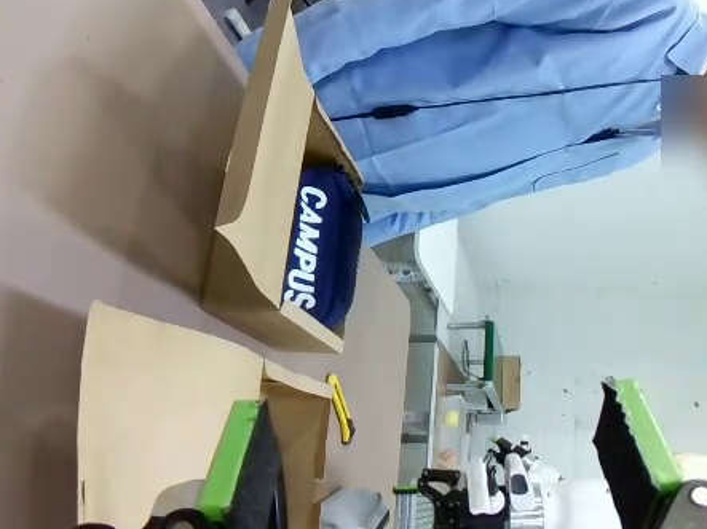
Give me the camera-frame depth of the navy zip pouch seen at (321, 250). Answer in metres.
Somewhere near 0.70 m.

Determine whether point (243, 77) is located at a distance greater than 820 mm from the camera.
No

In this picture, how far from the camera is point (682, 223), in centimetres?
Close to 302 cm.

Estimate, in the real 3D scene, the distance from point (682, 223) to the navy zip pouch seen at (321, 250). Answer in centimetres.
Close to 305 cm.

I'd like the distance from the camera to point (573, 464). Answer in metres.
The depth is 3.13 m.

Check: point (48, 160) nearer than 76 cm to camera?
Yes

